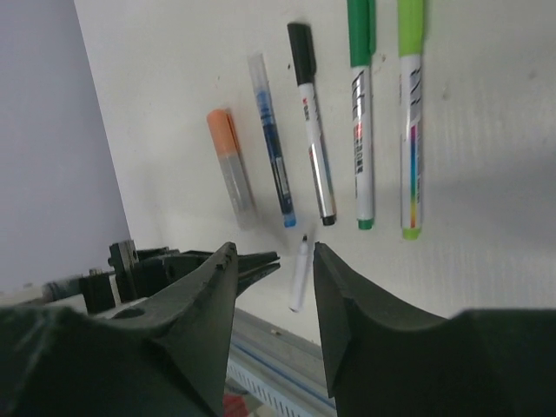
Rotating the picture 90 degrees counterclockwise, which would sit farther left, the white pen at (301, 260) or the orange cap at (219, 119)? the orange cap
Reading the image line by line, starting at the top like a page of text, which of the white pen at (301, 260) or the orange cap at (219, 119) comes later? the white pen
